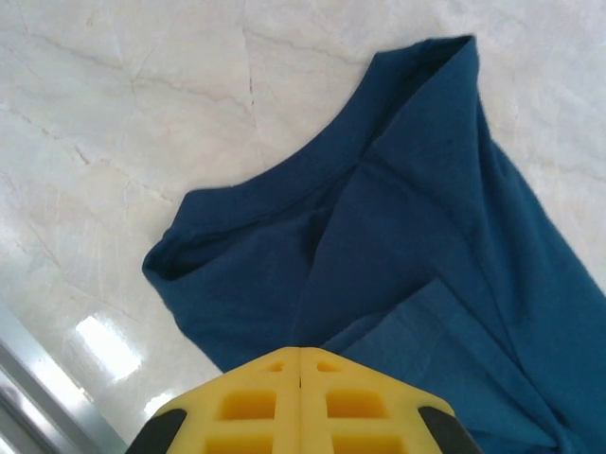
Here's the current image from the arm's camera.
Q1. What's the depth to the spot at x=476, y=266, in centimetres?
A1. Its depth is about 22.8 centimetres.

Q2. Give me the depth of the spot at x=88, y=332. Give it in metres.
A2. 0.202 metres or so.

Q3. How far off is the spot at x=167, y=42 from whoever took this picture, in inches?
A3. It's roughly 8.7 inches from the lens.

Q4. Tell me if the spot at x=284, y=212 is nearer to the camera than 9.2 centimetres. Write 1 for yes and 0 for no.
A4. 0

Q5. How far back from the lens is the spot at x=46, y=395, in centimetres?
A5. I'd say 19.6 centimetres.

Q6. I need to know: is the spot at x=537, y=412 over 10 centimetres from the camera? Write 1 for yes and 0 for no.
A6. 1

